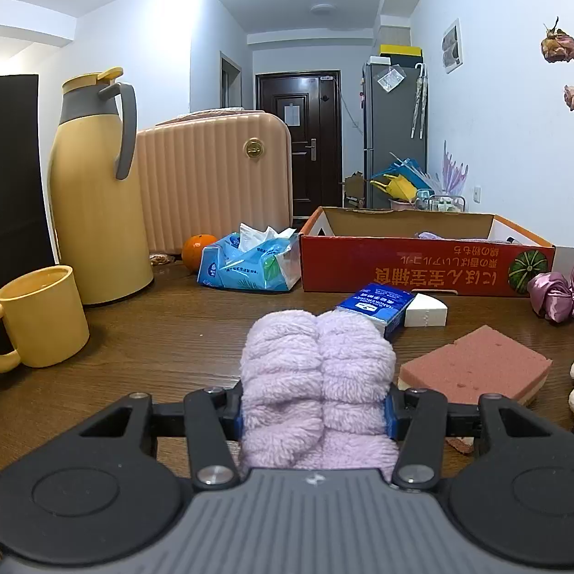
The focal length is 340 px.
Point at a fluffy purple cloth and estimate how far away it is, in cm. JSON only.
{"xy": [317, 378], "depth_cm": 11.0}
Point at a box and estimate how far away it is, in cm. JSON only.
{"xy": [485, 254], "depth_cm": 36.8}
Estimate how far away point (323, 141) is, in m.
4.39
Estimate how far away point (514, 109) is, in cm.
120.1
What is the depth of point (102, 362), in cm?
27.1
